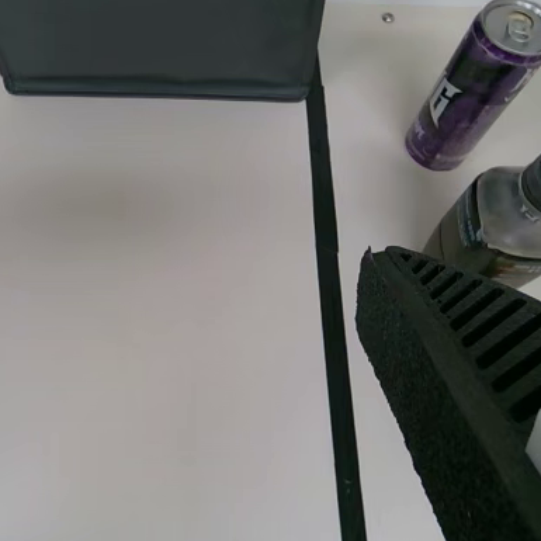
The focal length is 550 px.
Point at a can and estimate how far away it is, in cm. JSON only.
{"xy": [509, 42], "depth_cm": 37.8}
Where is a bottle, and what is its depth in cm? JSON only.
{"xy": [512, 228], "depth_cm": 34.1}
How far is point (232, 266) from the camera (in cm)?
46.2
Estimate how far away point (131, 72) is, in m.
0.502
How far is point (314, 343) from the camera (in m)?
0.437
